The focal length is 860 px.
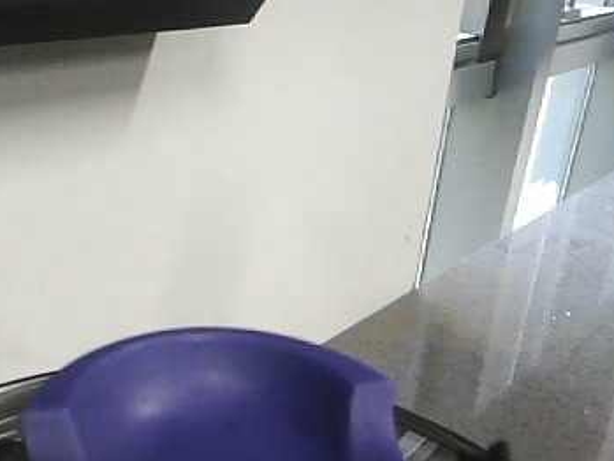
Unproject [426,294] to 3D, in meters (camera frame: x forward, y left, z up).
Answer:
(0.867, -0.118, -0.064)

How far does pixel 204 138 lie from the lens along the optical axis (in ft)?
1.809

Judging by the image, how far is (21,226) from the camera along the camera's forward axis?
0.446 meters

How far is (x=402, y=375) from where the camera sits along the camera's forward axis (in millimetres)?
720

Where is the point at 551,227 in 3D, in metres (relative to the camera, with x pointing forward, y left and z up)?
(1.078, -0.295, 0.003)

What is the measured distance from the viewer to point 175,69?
51.0 cm

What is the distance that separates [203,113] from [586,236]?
65.9 cm

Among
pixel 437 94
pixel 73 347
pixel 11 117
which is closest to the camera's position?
pixel 11 117

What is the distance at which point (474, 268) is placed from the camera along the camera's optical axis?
37.13 inches

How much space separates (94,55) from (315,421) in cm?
36.8

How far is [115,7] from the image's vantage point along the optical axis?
372mm

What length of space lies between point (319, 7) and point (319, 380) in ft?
1.661

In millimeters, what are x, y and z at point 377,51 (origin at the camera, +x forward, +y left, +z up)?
(688, -54, 139)

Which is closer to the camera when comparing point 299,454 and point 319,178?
point 299,454

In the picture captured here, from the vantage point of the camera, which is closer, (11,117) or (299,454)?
(299,454)

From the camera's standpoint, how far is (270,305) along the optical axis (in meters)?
0.678

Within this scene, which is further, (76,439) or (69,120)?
(69,120)

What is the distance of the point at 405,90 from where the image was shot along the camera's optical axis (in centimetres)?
74.5

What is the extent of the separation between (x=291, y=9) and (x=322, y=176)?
14.6cm

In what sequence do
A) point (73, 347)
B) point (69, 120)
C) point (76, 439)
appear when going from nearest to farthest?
point (76, 439)
point (69, 120)
point (73, 347)

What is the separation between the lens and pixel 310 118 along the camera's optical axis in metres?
0.642

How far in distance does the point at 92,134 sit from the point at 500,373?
0.427 metres

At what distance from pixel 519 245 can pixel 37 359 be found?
0.665 meters
